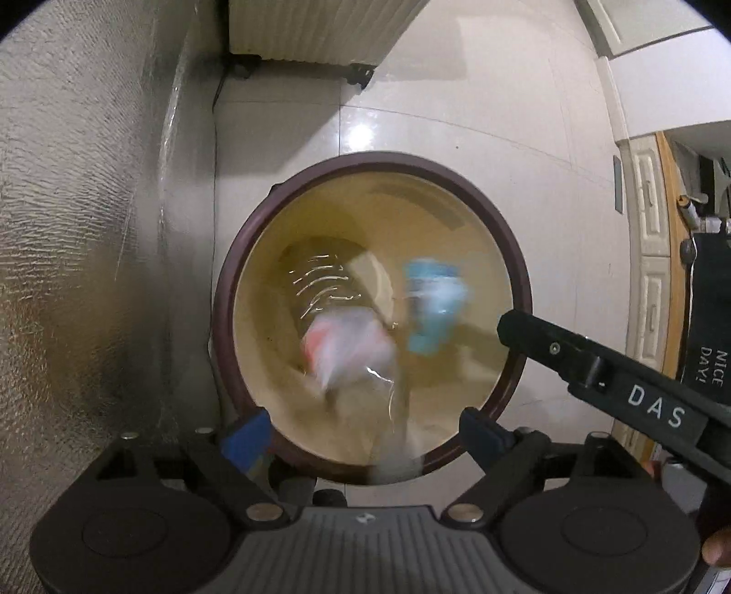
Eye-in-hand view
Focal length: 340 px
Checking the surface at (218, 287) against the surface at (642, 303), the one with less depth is the surface at (218, 287).
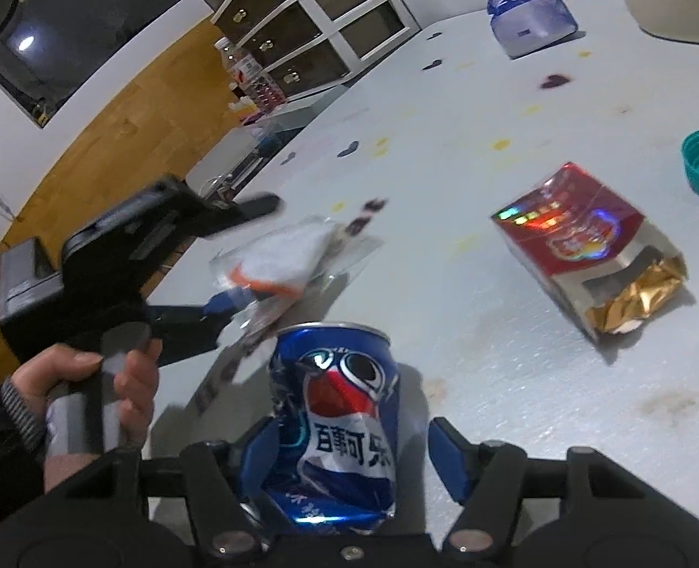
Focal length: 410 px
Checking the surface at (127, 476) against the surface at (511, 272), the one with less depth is the surface at (127, 476).
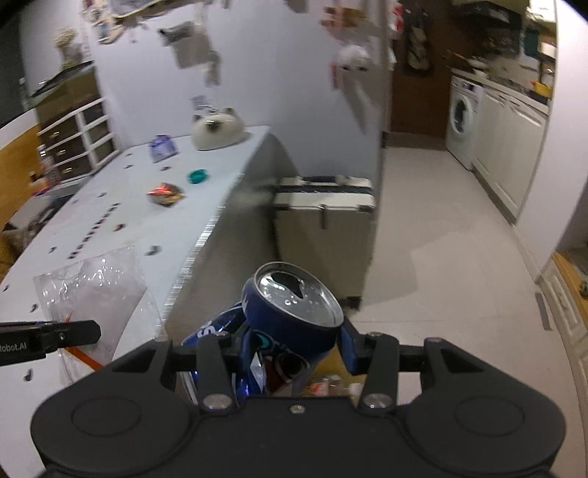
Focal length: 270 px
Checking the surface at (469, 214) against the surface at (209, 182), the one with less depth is the surface at (209, 182).
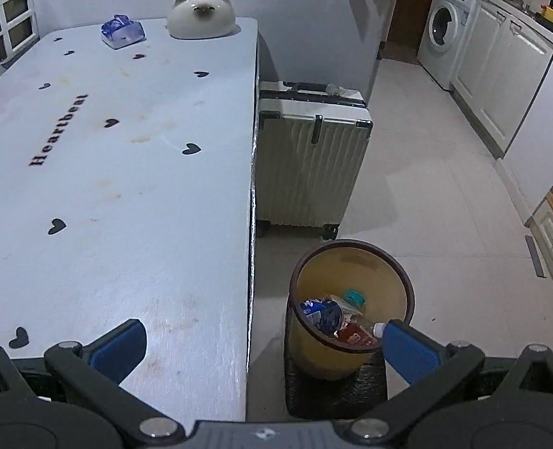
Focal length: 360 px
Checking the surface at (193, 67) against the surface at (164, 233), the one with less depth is the surface at (164, 233).
